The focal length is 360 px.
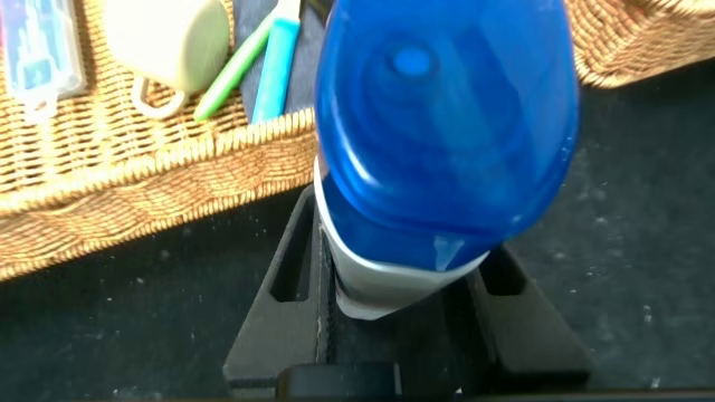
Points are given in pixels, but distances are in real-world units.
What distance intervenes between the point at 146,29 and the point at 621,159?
11.45 inches

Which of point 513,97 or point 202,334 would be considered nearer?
point 513,97

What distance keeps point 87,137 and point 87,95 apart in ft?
0.097

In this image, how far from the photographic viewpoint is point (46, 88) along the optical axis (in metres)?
0.198

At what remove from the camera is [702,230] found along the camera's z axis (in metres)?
0.221

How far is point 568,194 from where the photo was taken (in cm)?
22.3

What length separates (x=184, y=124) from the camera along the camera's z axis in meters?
0.212

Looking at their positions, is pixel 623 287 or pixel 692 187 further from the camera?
pixel 692 187

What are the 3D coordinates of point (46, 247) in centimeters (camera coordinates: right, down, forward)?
(-14.4, 2.3, 16.9)

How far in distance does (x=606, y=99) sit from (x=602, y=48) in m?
0.036

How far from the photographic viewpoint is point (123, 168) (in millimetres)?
138

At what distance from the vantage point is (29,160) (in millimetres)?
199

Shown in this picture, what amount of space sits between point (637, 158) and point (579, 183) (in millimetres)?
49

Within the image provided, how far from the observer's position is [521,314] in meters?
0.077

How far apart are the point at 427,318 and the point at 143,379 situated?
143 mm

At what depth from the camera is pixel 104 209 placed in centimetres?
15.7

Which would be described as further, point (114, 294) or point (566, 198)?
point (566, 198)

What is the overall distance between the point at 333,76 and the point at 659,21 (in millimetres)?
252

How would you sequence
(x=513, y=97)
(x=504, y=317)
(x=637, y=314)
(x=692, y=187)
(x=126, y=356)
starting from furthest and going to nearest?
(x=692, y=187)
(x=637, y=314)
(x=126, y=356)
(x=504, y=317)
(x=513, y=97)

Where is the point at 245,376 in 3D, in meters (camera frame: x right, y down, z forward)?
(-0.020, 0.034, 0.068)

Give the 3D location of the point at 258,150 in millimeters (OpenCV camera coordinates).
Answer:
(-41, -22, 162)

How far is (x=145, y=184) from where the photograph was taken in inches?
5.94

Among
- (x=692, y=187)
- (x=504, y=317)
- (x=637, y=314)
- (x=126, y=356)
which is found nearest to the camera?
(x=504, y=317)
